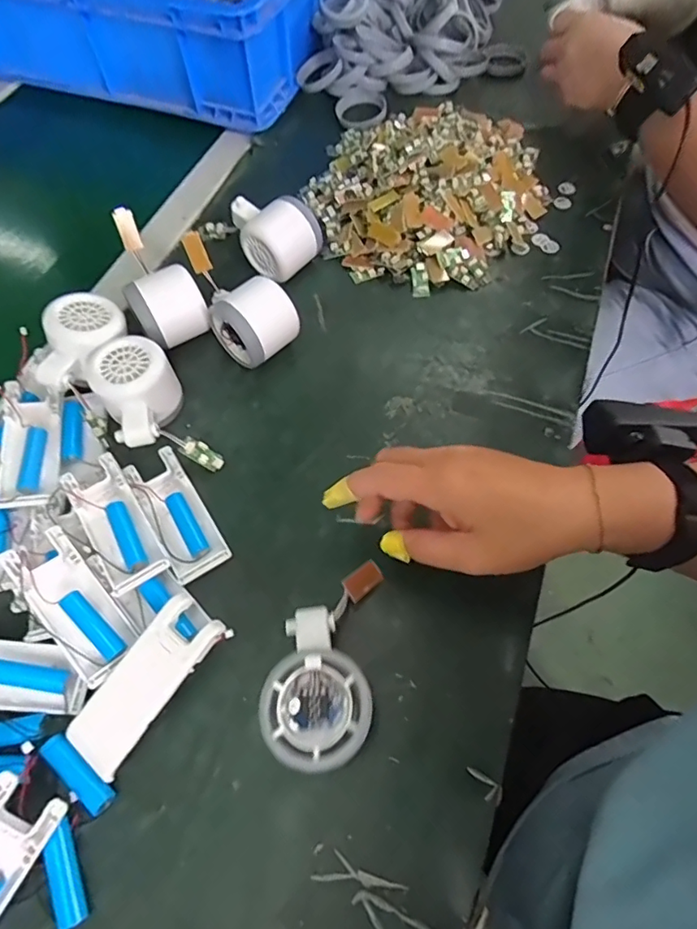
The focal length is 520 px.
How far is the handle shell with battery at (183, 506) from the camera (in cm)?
37.8
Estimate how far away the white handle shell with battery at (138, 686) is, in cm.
31.6
